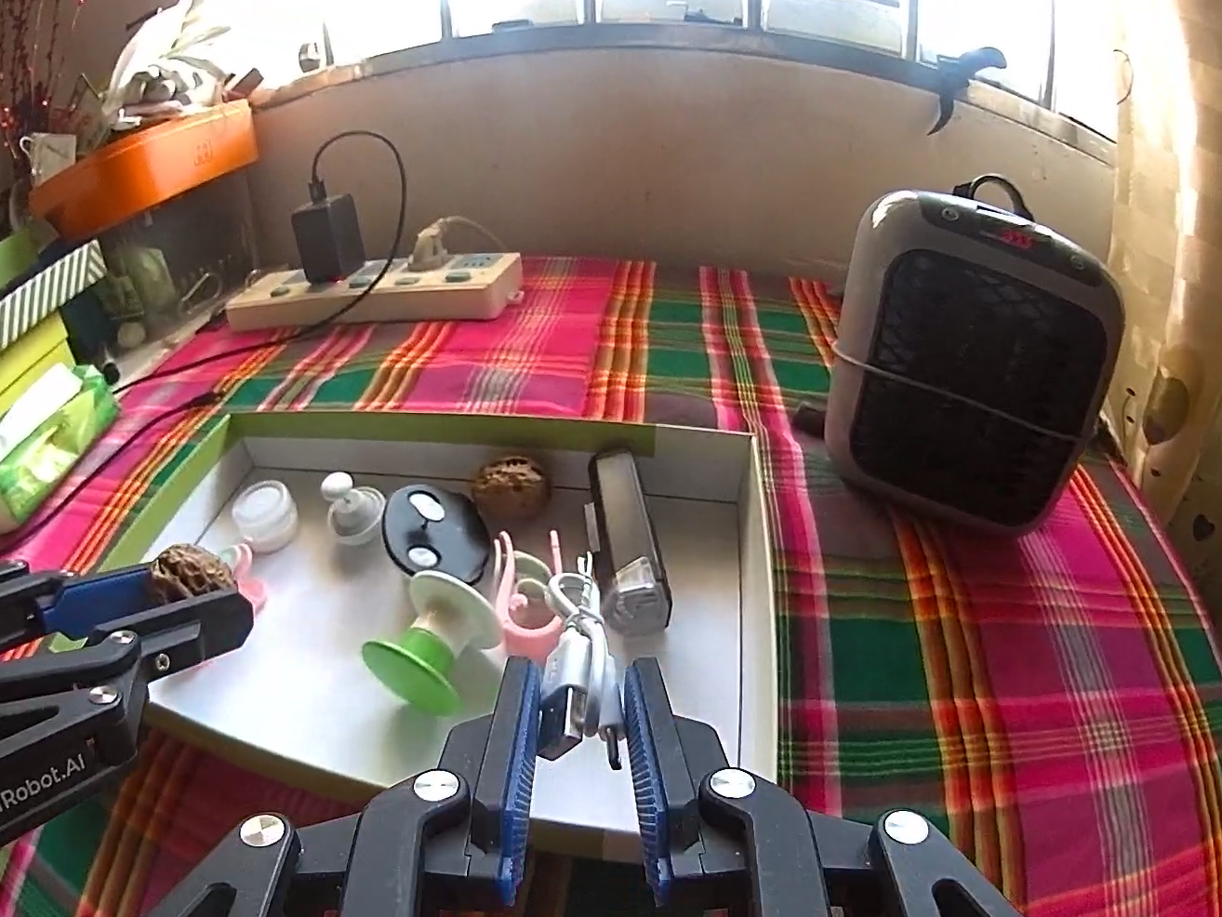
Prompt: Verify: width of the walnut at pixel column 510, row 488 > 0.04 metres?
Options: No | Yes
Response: No

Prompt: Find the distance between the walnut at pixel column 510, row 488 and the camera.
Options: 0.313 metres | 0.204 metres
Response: 0.204 metres

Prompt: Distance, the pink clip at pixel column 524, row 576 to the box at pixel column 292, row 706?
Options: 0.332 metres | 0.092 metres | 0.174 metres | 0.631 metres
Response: 0.092 metres

